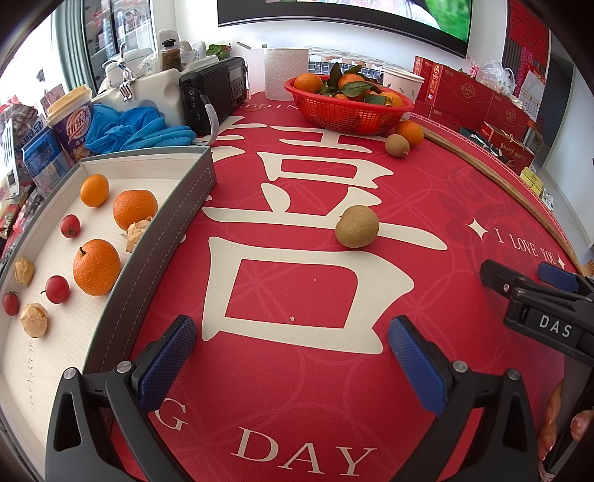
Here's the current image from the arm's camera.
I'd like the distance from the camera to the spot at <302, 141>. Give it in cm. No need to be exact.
23 cm.
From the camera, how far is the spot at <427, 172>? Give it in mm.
204 mm.
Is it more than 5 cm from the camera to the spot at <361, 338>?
Yep.
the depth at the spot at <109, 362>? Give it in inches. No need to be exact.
3 in.
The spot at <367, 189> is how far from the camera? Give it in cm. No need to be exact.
18 cm.
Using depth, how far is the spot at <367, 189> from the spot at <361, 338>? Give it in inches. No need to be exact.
5 in.
